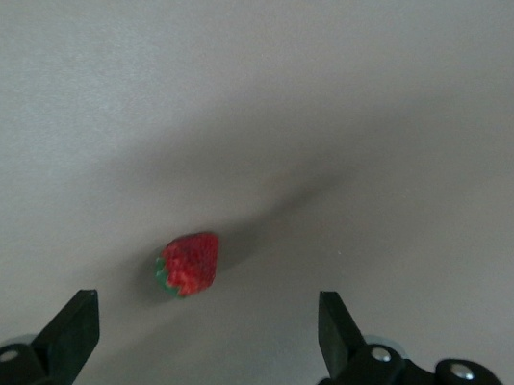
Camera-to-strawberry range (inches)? ~8 in
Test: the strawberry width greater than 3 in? no
